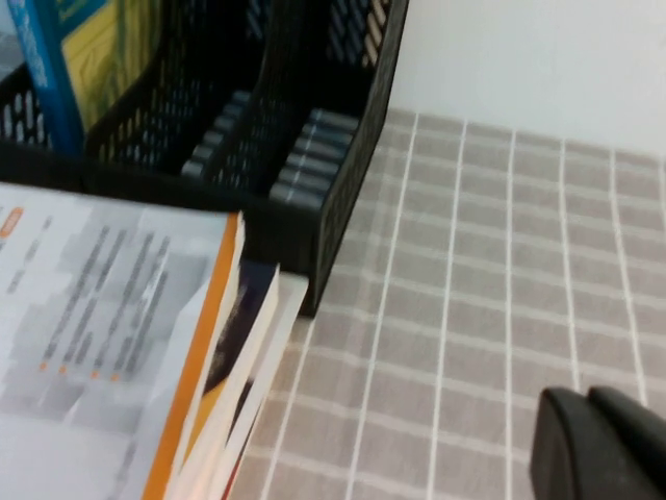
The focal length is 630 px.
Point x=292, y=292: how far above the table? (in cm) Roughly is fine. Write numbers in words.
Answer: five centimetres
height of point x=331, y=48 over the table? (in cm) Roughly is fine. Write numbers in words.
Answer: six centimetres
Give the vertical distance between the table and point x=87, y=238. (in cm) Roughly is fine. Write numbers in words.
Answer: thirteen centimetres
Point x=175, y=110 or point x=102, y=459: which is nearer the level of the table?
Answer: point x=175, y=110
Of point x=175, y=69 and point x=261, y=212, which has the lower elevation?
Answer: point x=175, y=69
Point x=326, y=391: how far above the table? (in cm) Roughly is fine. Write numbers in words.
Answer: zero centimetres
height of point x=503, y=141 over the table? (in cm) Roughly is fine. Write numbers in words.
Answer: zero centimetres
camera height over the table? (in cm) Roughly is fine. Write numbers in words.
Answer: thirty-seven centimetres
